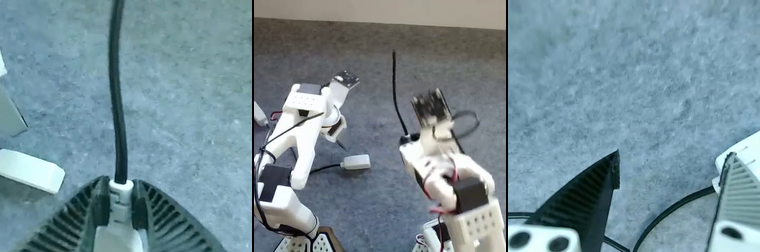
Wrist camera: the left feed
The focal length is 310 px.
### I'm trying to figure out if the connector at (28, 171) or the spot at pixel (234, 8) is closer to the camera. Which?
That would be the connector at (28, 171).

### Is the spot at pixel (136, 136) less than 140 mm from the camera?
No.

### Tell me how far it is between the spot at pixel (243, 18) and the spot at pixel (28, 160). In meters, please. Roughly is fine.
approx 0.26 m

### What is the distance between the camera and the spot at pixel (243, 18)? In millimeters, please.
The spot at pixel (243, 18) sits about 322 mm away.

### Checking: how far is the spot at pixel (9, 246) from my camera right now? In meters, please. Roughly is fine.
Approximately 0.24 m.

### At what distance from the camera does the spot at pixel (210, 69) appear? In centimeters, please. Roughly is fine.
Around 30 cm.

